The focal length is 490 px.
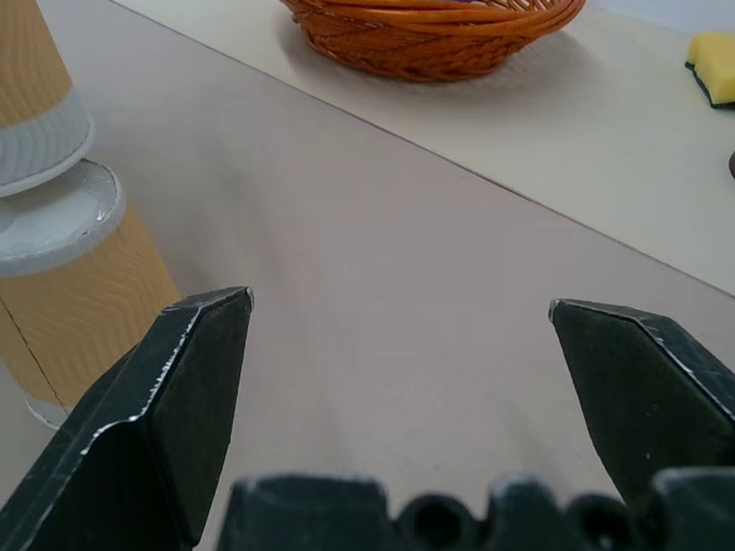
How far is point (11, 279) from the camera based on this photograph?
0.464 ft

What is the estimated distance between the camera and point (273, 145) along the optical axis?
32.6 centimetres

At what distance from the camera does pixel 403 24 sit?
1.057 feet

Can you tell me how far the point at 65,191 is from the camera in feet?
0.526

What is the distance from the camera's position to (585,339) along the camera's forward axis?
0.090 m

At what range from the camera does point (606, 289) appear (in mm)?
248

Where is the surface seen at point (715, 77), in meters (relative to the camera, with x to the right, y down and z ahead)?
(0.283, -0.162, 0.397)

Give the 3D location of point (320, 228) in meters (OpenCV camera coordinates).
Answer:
(-0.026, -0.026, 0.269)

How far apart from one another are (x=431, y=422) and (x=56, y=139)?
16.2 cm

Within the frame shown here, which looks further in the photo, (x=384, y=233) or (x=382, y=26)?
(x=382, y=26)

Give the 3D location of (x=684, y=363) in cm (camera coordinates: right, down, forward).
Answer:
(4.4, 1.2, 6.7)

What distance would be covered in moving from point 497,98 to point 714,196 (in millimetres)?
168

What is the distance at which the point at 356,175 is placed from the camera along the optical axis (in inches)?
12.07

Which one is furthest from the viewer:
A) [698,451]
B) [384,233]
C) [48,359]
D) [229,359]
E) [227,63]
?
[227,63]

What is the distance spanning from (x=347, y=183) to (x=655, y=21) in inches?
17.28

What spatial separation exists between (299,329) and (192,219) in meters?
0.098

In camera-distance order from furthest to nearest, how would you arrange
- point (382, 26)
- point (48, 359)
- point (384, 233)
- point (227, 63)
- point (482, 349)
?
point (227, 63), point (382, 26), point (384, 233), point (482, 349), point (48, 359)

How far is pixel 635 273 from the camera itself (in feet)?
0.847

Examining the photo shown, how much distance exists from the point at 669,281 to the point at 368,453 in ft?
0.610

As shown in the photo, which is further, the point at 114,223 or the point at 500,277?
the point at 500,277

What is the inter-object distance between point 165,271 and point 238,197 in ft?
0.326

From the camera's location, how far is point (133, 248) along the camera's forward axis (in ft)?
0.562

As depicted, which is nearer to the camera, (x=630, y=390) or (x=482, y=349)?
(x=630, y=390)
